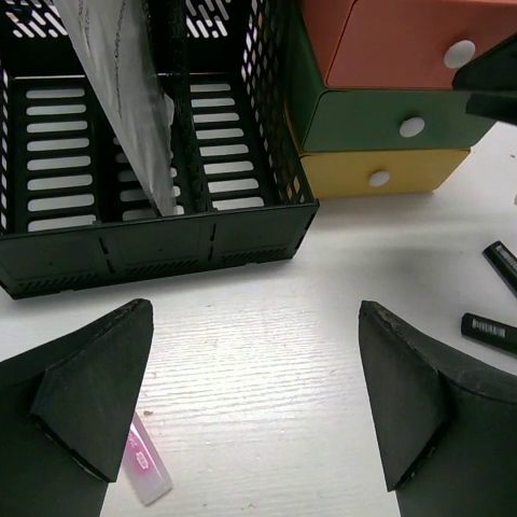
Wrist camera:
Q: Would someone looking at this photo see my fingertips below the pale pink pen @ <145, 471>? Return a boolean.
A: False
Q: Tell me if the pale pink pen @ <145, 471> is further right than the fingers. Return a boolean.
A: False
